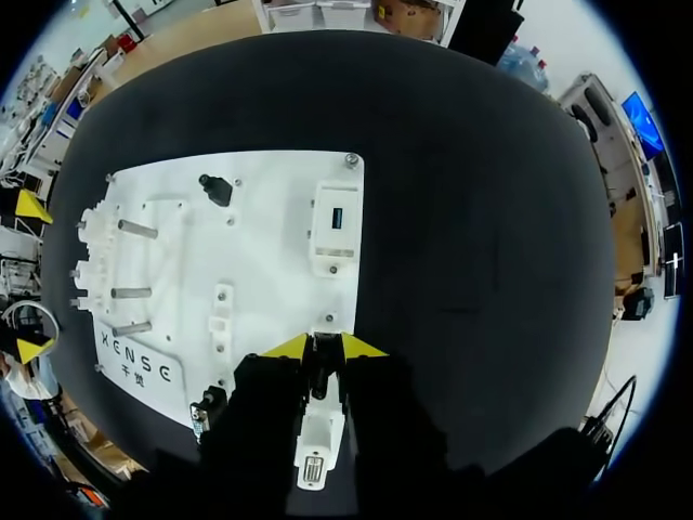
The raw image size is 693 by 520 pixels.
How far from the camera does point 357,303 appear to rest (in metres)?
0.151

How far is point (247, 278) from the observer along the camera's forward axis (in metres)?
0.149

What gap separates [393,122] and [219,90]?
189 millimetres

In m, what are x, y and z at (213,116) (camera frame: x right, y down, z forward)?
(-0.119, -0.136, 0.175)

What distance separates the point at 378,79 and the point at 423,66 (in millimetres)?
69

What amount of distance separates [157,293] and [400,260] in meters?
0.194

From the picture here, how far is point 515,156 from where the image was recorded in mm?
163

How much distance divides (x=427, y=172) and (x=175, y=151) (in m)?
0.234

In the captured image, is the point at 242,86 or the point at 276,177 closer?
the point at 276,177

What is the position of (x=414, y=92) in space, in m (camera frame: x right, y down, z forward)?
(0.078, -0.157, 0.173)

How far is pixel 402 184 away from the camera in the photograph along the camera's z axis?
16.1cm

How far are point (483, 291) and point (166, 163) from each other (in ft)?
0.994

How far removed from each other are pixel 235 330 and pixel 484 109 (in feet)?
1.026

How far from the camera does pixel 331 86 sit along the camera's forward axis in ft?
0.574

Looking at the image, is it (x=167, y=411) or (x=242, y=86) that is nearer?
(x=167, y=411)

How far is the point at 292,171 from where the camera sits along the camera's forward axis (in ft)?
0.520

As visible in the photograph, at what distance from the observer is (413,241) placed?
156mm

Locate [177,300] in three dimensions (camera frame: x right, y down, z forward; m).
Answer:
(-0.124, 0.037, 0.148)

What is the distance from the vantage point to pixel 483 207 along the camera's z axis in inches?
6.19

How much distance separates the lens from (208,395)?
0.393 ft
